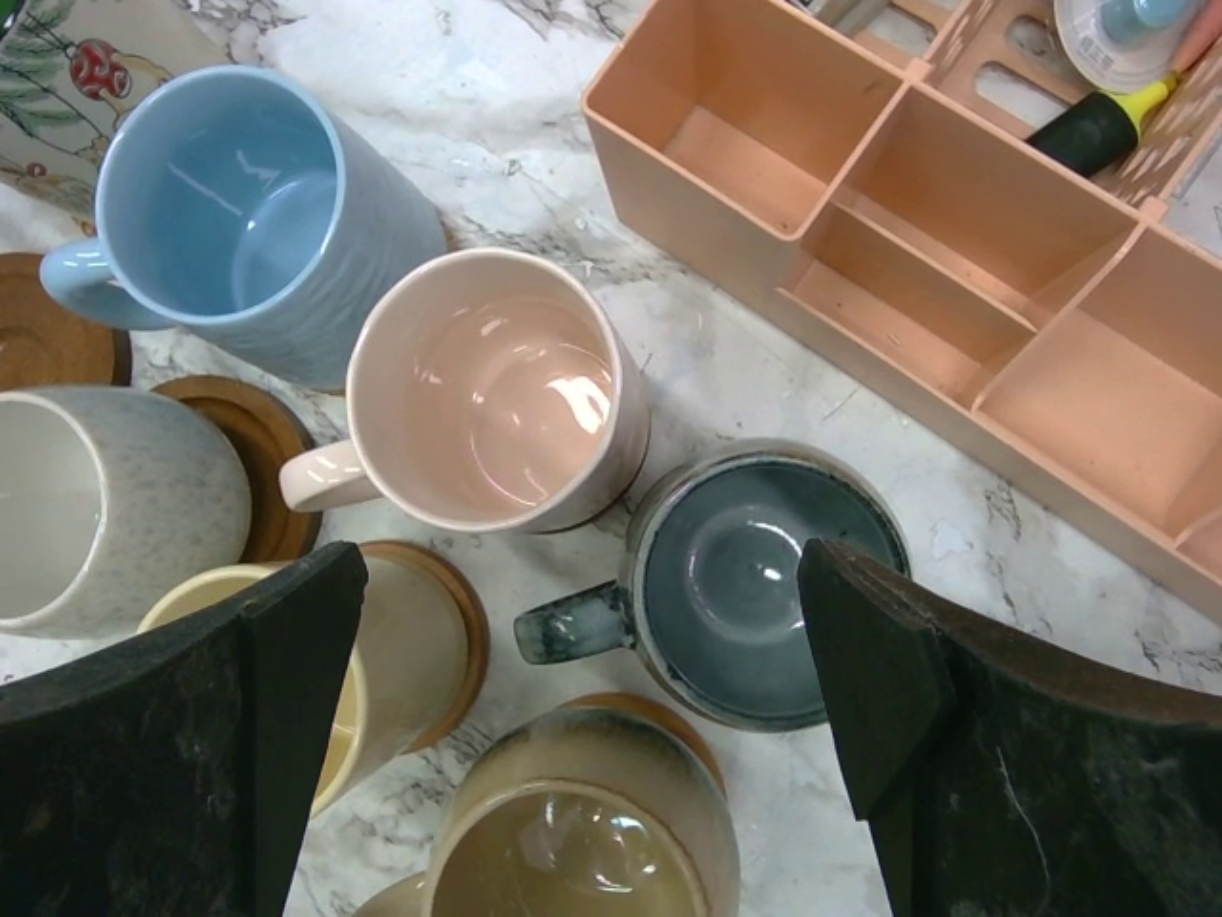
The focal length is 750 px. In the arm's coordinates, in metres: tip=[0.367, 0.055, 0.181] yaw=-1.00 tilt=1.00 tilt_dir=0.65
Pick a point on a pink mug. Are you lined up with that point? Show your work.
Pink mug: pixel (485, 392)
Where the gripper would land, going straight down: (621, 553)
Error right in the picture ≈ -0.063 m
Error up in the picture ≈ 0.067 m
Picture right, in the arm's axes = (cos(yaw), sin(yaw)) = (cos(-1.00), sin(-1.00)) = (0.540, -0.841)
Picture up, in the arm's axes = (-sin(yaw), cos(yaw)) = (0.841, 0.540)
Move = error right × picture right + error up × picture up = -0.063 × (0.540, -0.841) + 0.067 × (0.841, 0.540) = (0.022, 0.089) m
Goal = tip + move = (0.367, 0.055) + (0.022, 0.089) = (0.389, 0.144) m
Distance to move = √(0.022² + 0.089²) = 0.092 m
Lined up (within 0.02 m)? 0.092 ≥ 0.02, so no
